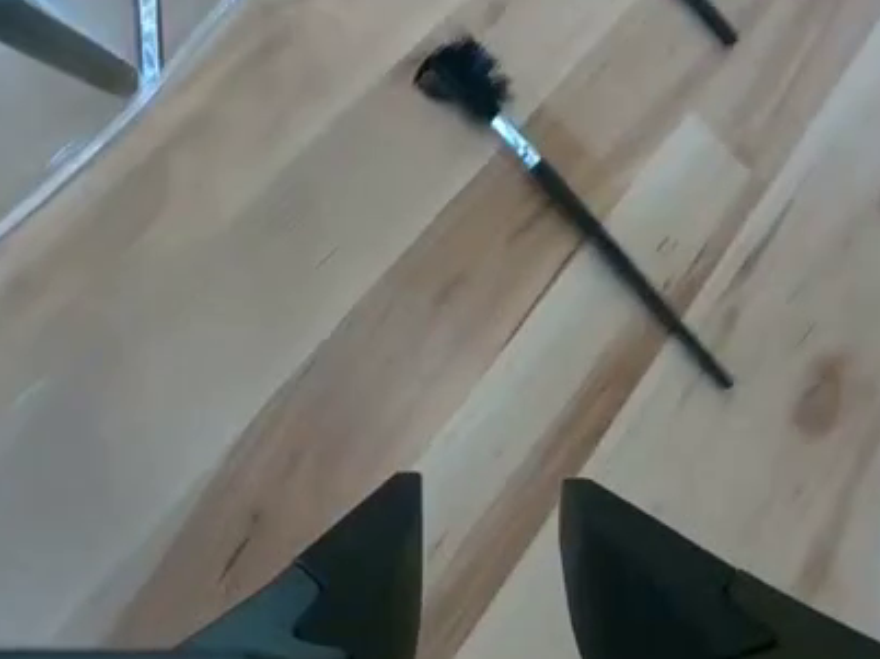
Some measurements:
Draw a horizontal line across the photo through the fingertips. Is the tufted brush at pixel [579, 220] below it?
no

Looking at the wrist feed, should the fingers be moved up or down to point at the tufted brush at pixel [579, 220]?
up

